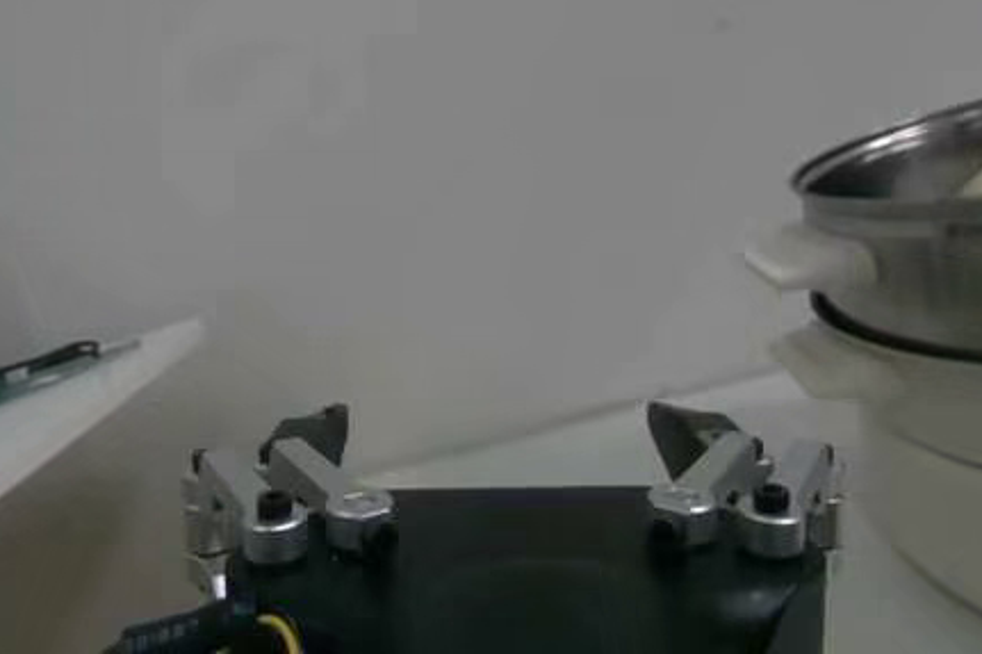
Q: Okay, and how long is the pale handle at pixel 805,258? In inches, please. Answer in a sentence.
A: I make the pale handle at pixel 805,258 about 2.6 in.
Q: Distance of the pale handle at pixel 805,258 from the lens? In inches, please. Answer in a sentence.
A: The pale handle at pixel 805,258 sits about 14.6 in away.
